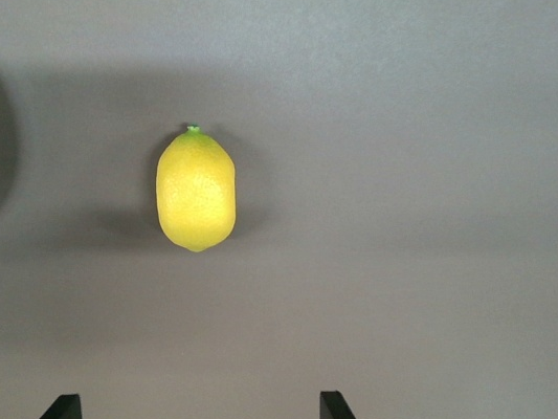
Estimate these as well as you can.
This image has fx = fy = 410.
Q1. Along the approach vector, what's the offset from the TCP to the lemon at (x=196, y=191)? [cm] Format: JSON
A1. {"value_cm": 12.4}

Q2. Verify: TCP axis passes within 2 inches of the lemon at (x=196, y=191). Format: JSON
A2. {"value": false}

